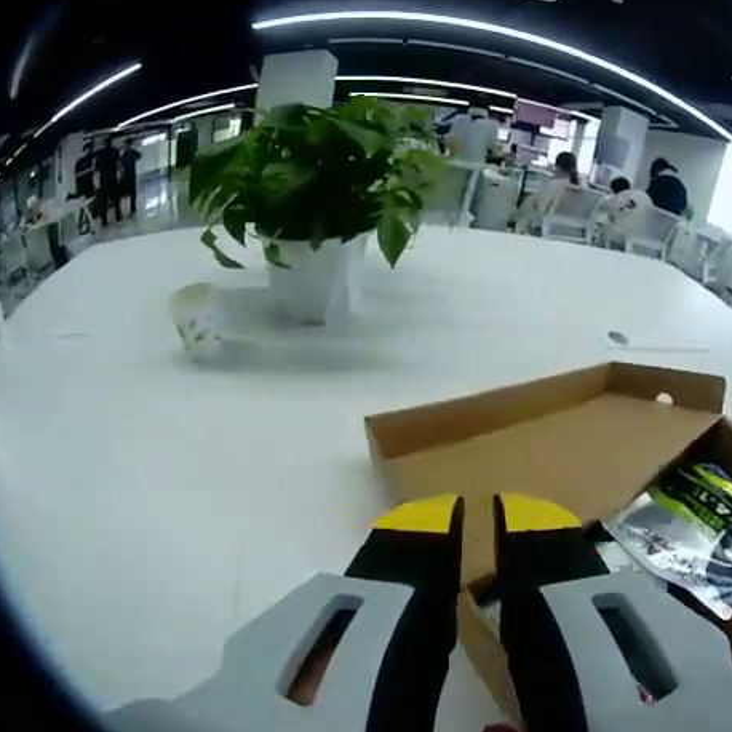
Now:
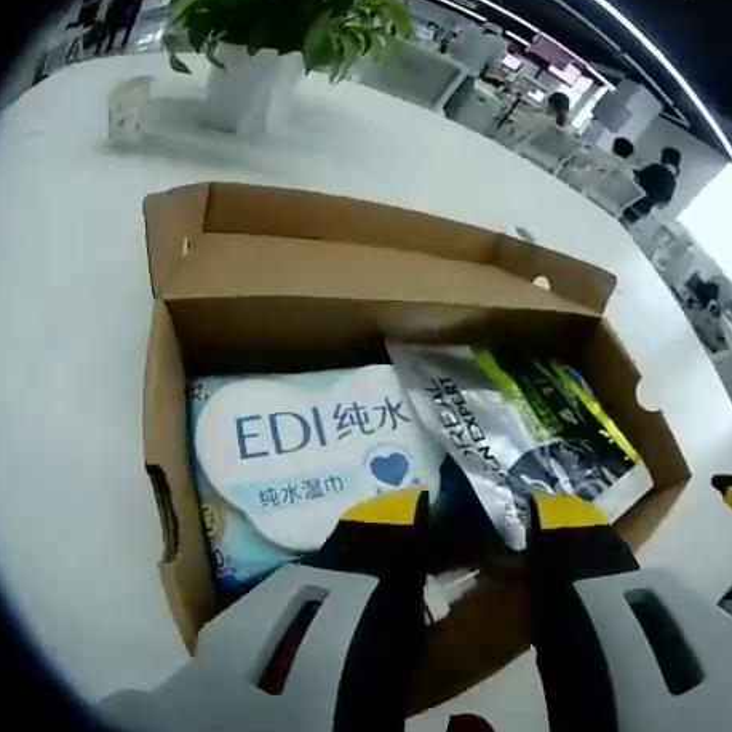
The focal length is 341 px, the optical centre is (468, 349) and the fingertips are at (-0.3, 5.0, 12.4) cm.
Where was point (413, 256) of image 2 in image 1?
[550, 419]
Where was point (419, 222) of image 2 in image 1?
[547, 388]
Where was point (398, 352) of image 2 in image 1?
[614, 528]
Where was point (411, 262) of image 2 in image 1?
[555, 429]
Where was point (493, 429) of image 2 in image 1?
[687, 550]
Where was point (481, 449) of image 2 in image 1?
[688, 569]
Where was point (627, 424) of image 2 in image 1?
out of view
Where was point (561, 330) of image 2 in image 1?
[696, 442]
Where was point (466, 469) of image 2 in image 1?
[686, 586]
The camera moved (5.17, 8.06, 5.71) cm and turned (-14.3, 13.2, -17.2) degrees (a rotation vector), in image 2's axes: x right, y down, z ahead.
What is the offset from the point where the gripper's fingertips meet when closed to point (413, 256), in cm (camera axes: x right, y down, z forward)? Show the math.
Same point in image 1: (550, 419)
Lens distortion: too large to triangulate
Depth ~ 29.3 cm
Right of the camera ~ -4.9 cm
Down from the camera ~ -8.3 cm
Offset = (right, down, depth) - fingertips = (-4.9, -8.3, 29.3) - (-0.3, 5.0, 12.4) = (-4.6, -13.3, 16.9) cm
Between the fingers? no
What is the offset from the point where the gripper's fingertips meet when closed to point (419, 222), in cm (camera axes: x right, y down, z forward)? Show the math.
Same point in image 1: (547, 388)
Lens distortion: too large to triangulate
Depth ~ 29.7 cm
Right of the camera ~ -4.5 cm
Down from the camera ~ -11.7 cm
Offset = (right, down, depth) - fingertips = (-4.5, -11.7, 29.7) - (-0.3, 5.0, 12.4) = (-4.2, -16.7, 17.3) cm
Between the fingers? no
